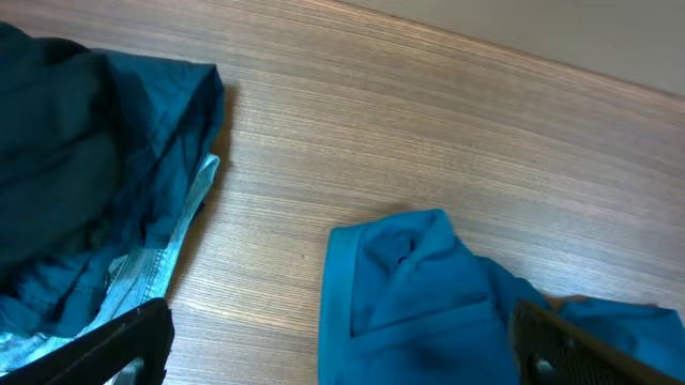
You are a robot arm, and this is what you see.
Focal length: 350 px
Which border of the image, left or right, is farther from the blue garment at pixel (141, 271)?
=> Right.
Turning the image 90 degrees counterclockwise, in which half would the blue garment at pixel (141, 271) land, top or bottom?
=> Bottom.
